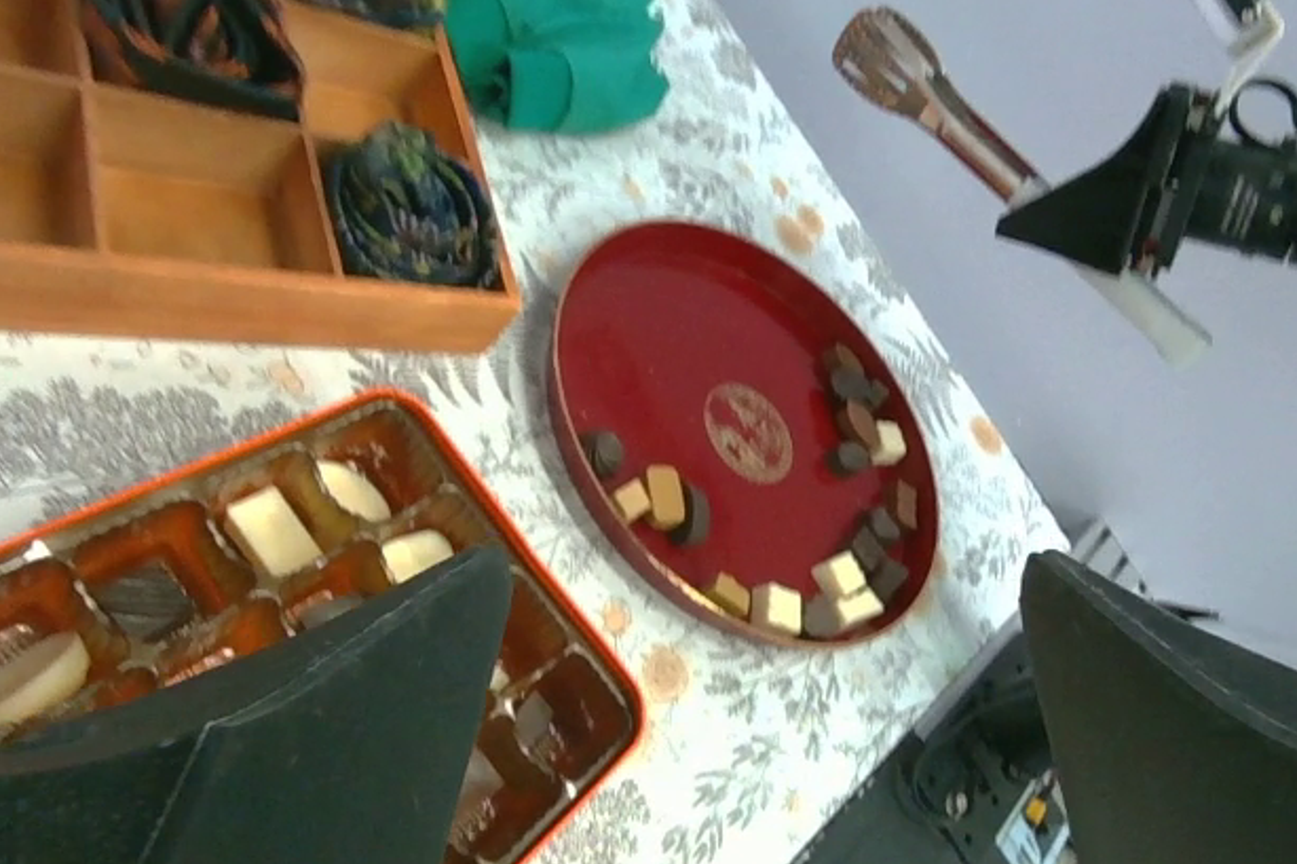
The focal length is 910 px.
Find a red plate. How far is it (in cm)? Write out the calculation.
Location: (696, 328)
Opposite edges: (575, 275), (908, 609)
Apparent size = √((908 − 575)² + (609 − 275)²) = 472 px
Real size ≈ 29.3 cm
Distance from the camera = focal length × real size ÷ apparent size = 910 × 29.3 ÷ 472 = 56.5 cm
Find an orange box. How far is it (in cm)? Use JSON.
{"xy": [24, 592], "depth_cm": 28.4}
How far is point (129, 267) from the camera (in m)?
0.34
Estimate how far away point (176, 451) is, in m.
0.36
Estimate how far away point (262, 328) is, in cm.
39.7
